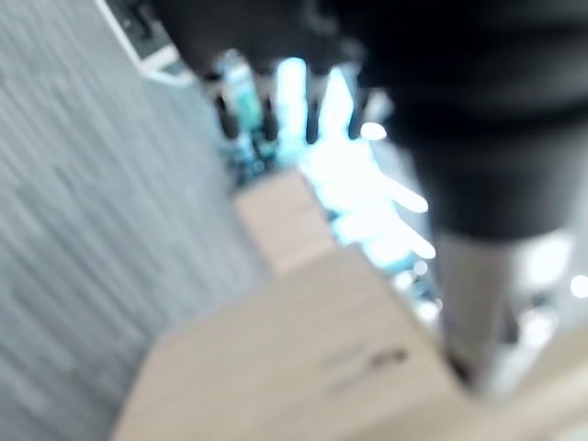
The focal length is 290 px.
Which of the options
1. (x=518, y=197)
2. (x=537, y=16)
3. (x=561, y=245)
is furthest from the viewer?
(x=561, y=245)

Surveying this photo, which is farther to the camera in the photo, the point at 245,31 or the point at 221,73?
the point at 221,73

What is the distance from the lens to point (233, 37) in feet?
0.309

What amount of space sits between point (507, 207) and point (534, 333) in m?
0.096

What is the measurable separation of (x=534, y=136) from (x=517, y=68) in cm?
1.5

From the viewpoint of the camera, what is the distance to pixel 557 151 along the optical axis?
0.063 metres

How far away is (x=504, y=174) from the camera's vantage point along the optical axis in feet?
0.223

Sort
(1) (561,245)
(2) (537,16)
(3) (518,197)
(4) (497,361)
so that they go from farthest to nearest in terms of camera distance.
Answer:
(4) (497,361) → (1) (561,245) → (3) (518,197) → (2) (537,16)

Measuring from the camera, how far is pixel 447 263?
12.0 cm

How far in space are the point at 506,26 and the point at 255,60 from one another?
7.6 centimetres

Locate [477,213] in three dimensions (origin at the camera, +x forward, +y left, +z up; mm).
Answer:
(78, -48, 6)

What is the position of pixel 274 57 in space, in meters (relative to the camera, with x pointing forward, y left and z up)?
(0.098, 0.009, 0.061)

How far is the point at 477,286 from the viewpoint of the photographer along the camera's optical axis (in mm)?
123

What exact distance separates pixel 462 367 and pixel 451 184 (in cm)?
14.2

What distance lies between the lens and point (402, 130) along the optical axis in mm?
73

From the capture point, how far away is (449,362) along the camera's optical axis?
18.1 centimetres

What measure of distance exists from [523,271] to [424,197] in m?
0.061

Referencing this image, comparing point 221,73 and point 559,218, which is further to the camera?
point 221,73

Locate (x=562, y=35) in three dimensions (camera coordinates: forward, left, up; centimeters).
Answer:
(5.0, -4.7, 3.6)

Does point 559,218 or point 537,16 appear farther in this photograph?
point 559,218

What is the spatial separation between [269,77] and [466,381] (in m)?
0.207

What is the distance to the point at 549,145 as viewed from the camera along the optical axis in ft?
0.203

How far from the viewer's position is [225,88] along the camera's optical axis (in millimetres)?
140
